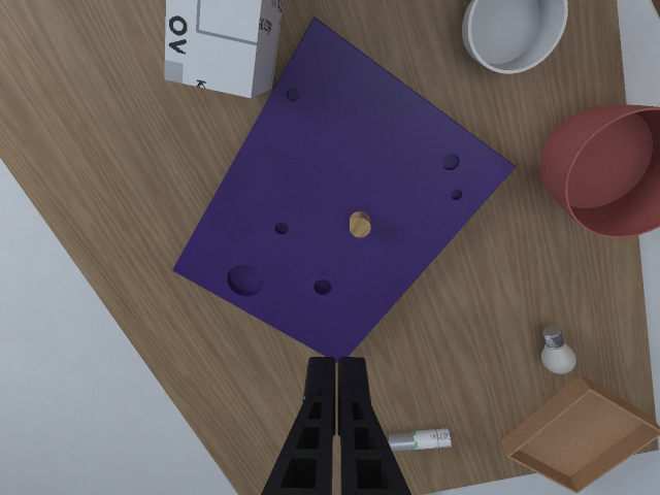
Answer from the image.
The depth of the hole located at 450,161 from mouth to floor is 5 mm.
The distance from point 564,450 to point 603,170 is 244 mm.
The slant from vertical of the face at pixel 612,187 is 90°.
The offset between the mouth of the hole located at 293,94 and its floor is 4 mm.
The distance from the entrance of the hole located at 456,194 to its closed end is 5 mm.
